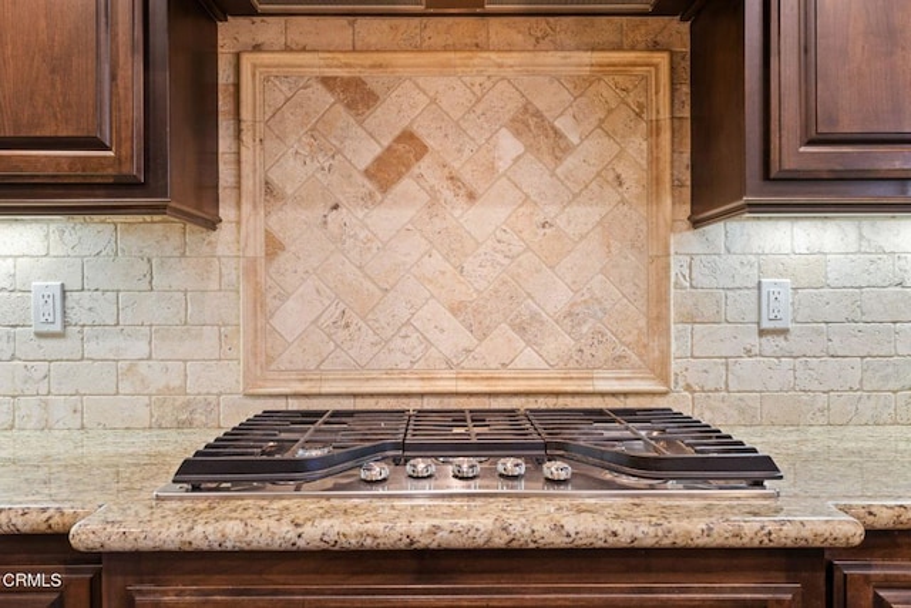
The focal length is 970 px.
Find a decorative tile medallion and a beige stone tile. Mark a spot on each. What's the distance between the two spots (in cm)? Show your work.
Decorative tile medallion: pixel (454, 222), depth ≈ 202.3 cm
Beige stone tile: pixel (319, 34), depth ≈ 201.9 cm
Difference in the image plane ≈ 48.0 cm
Depth difference = 202.3 − 201.9 = 0.4 cm
Distance = √(difference in the image plane² + depth difference²) = √(48.0² + 0.4²) = 48.0 cm
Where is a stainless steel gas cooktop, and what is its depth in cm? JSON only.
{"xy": [471, 454], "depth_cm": 161.2}
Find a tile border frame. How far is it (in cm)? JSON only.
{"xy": [453, 69], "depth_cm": 201.5}
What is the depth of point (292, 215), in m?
2.020
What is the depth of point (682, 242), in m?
2.019
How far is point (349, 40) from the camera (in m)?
2.022
